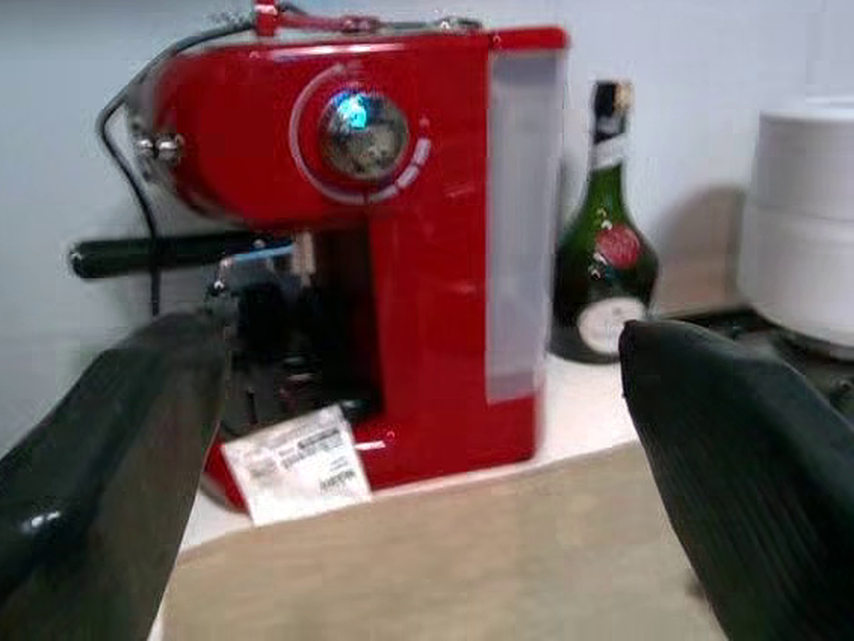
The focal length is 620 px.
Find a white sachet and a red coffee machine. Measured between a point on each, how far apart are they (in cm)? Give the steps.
White sachet: at (293, 460), depth ≈ 37.7 cm
Red coffee machine: at (387, 216), depth ≈ 35.3 cm
Offset in the image plane ≈ 15.6 cm
Depth offset = 37.7 − 35.3 = 2.4 cm
Total distance = √(offset in the image plane² + depth offset²) = √(15.6² + 2.4²) = 15.8 cm
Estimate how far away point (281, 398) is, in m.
0.445
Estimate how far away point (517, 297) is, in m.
0.389
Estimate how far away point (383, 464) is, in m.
0.397
